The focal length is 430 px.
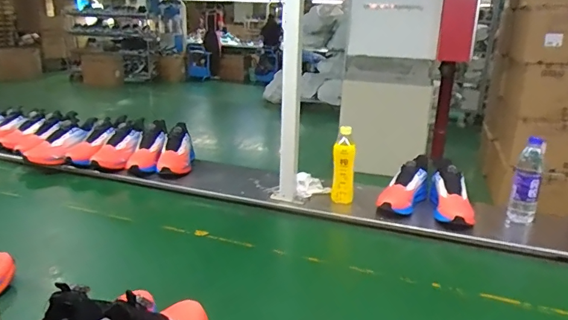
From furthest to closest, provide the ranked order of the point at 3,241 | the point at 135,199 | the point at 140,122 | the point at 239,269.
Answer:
the point at 140,122 → the point at 135,199 → the point at 3,241 → the point at 239,269

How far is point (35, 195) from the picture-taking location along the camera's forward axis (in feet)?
4.558

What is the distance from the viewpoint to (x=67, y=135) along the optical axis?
4.943 ft

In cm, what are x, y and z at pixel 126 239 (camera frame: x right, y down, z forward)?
(-40.2, 20.2, 109.7)

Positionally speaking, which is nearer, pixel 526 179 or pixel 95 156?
pixel 526 179

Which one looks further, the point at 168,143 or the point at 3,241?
the point at 168,143

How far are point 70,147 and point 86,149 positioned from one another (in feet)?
0.192

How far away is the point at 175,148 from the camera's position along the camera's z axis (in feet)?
4.612

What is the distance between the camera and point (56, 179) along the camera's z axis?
145.7cm

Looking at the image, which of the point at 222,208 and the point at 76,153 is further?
the point at 76,153

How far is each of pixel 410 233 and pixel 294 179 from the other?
1.146 ft

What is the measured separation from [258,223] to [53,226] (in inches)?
21.17

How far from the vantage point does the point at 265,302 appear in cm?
89.6

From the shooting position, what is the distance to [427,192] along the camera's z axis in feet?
4.154

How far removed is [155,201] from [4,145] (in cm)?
71.0

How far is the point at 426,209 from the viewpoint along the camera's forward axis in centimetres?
123.7

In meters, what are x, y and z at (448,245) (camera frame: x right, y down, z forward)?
(0.414, 0.214, 1.075)

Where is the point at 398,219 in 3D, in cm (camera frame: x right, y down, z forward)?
(30.5, 15.8, 113.7)

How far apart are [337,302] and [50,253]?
0.737 m

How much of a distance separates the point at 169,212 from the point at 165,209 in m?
0.019

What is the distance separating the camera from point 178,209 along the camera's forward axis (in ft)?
4.254

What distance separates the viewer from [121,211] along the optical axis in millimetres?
1364

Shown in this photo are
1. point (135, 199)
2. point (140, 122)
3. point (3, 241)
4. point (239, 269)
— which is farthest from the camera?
point (140, 122)
